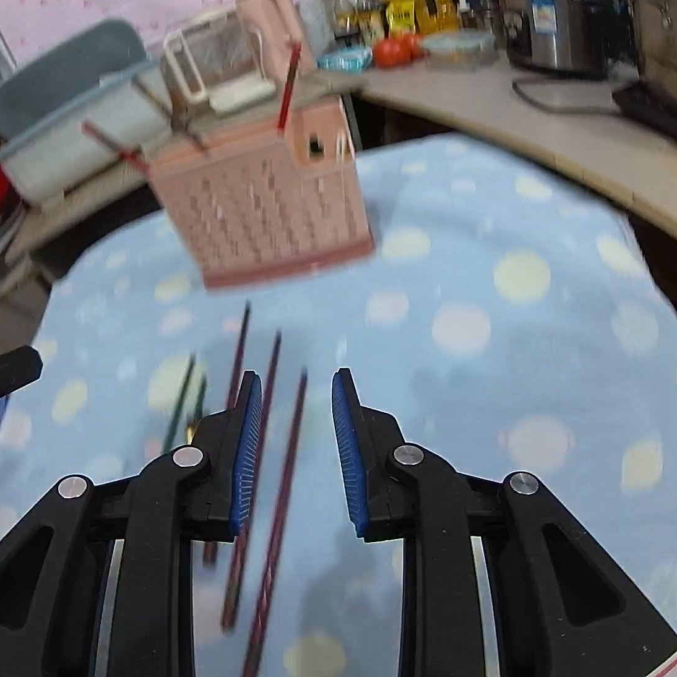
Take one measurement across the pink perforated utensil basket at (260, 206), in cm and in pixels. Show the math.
Physical span: about 15.7 cm
Edges: (241, 124), (287, 275)
Apparent span = sqrt((287 - 241)^2 + (275 - 124)^2) = 158 px
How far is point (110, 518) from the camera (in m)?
0.062
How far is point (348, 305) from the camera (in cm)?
33.5
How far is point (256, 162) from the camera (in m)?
0.306
